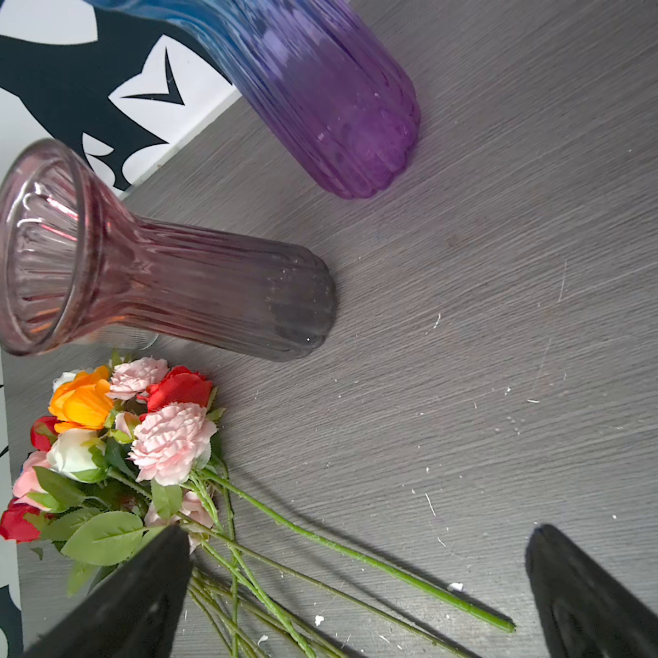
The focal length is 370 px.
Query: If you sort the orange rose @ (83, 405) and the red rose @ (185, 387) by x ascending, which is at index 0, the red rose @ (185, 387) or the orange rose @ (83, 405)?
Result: the orange rose
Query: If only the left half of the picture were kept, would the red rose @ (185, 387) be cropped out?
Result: no
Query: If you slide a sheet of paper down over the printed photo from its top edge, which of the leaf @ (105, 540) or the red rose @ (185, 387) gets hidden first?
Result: the red rose
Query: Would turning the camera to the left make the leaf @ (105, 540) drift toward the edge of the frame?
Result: no
